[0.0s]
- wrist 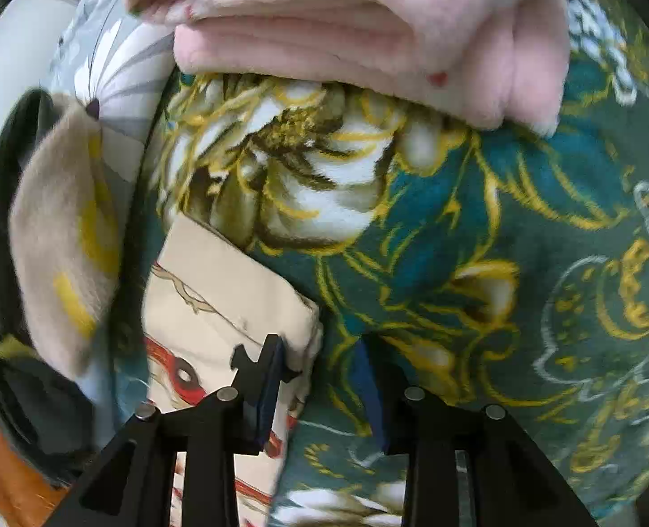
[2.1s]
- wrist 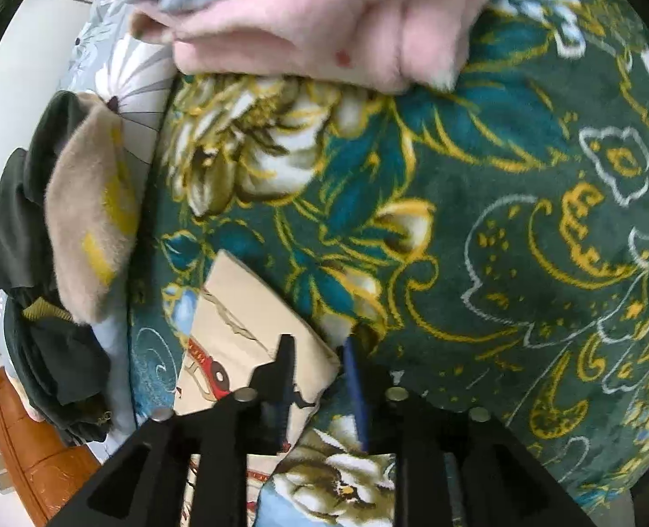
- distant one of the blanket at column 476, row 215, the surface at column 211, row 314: the surface at column 211, row 314
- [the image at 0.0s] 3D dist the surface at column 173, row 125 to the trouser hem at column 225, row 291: 12 cm
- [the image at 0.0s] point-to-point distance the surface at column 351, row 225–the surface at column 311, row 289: 3 cm
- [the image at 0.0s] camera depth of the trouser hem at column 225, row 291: 13 cm
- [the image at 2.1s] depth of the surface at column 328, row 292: 15 cm
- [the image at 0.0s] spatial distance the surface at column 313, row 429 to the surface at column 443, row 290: 9 cm
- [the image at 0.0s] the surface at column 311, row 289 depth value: 12 cm
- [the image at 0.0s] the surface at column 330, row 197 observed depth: 11 cm
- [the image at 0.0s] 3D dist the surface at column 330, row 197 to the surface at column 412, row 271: 5 cm
